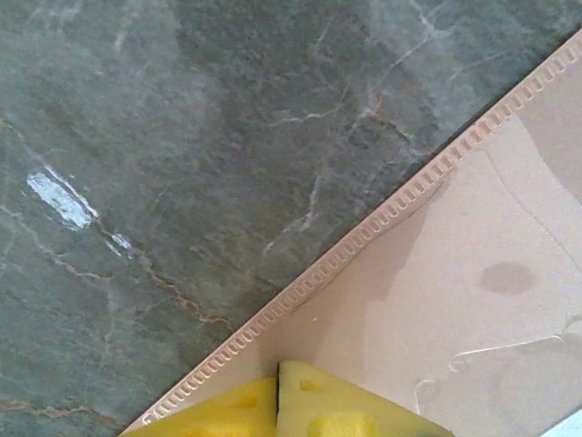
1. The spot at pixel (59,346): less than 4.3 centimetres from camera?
no
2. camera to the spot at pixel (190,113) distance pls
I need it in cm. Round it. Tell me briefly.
It's roughly 8 centimetres from the lens.
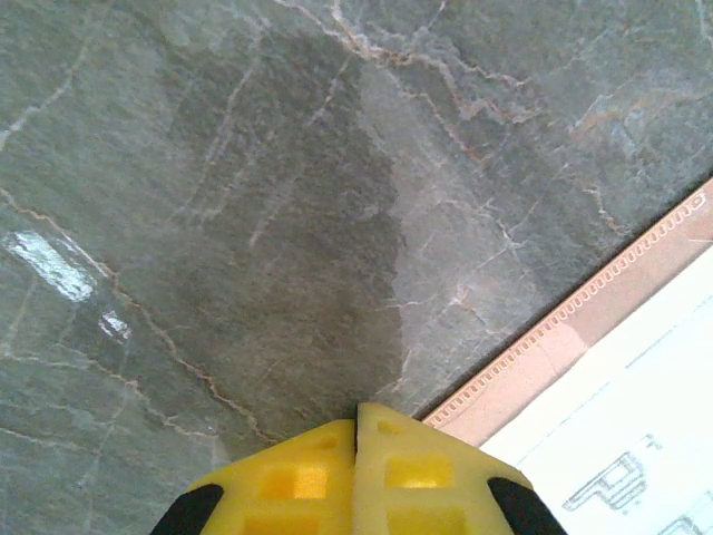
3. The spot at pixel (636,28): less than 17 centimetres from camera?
yes
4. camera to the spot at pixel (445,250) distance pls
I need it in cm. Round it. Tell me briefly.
It's roughly 8 centimetres from the lens.
